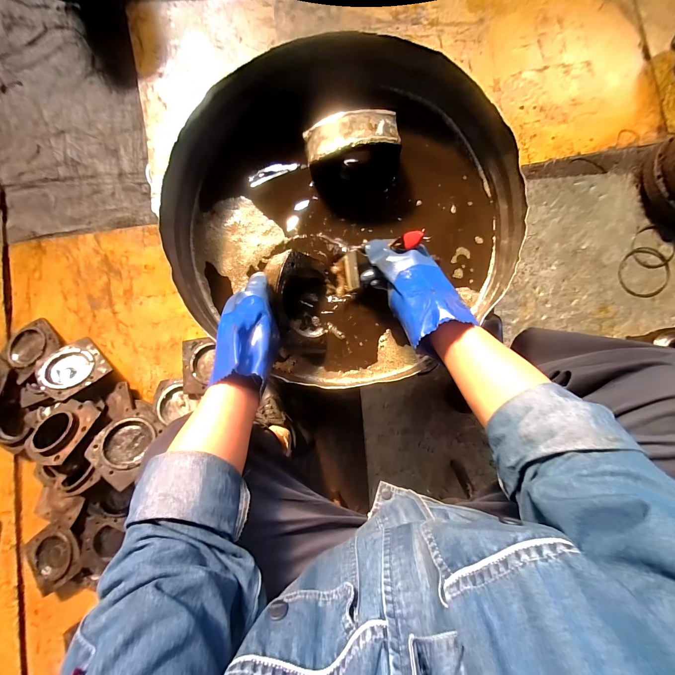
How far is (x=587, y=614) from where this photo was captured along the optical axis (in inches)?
6.26

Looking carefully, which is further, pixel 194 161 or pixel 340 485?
pixel 340 485

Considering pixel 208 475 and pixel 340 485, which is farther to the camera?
pixel 340 485

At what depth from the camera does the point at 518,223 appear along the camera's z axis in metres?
0.476

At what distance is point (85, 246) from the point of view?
0.943 m

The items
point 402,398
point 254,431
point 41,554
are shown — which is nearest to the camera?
point 254,431

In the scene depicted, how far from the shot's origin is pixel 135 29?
3.182 ft

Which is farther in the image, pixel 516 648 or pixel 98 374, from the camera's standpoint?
pixel 98 374

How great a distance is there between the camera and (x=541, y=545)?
0.191 metres

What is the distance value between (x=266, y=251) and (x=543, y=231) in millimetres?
769

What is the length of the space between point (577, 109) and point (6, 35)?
1.902m

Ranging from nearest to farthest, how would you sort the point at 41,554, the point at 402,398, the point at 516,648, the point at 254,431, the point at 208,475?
the point at 516,648 < the point at 208,475 < the point at 254,431 < the point at 402,398 < the point at 41,554

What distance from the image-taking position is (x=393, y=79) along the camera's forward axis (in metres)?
0.552

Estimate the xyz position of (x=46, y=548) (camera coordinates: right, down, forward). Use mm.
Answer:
(-873, 633, 899)

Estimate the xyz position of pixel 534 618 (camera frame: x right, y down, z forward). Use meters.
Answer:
(0.110, 0.157, 0.167)

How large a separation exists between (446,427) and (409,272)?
0.527 meters

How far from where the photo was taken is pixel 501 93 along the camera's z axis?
91.3 cm

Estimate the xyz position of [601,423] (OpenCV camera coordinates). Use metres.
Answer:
(0.222, 0.072, 0.252)

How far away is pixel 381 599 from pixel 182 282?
49.0 cm

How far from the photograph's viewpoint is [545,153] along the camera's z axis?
88.2 cm

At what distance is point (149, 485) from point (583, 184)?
3.797 ft

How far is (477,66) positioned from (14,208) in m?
1.554

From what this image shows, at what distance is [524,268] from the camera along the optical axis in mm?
832
